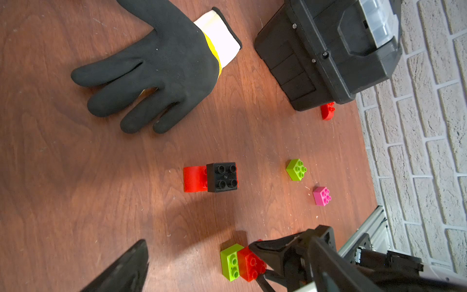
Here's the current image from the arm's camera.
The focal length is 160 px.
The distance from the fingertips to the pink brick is 14.5 inches.
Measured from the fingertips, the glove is 8.8 inches away.
